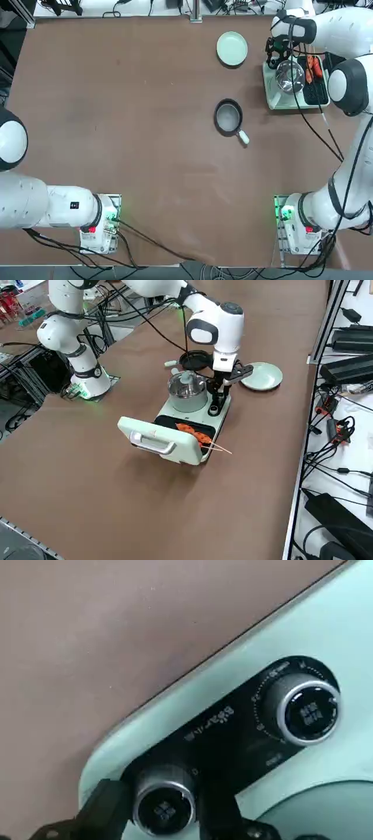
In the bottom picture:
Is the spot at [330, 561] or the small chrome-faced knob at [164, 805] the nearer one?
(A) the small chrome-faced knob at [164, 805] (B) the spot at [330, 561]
(A) the small chrome-faced knob at [164, 805]

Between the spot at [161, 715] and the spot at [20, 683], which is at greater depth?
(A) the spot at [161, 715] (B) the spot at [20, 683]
(B) the spot at [20, 683]

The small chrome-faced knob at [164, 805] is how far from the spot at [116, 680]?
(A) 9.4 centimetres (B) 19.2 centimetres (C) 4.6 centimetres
(A) 9.4 centimetres

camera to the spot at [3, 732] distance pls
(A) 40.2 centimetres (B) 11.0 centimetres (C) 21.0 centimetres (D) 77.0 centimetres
(C) 21.0 centimetres

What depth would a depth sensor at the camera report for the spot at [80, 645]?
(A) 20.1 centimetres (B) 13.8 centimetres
(A) 20.1 centimetres

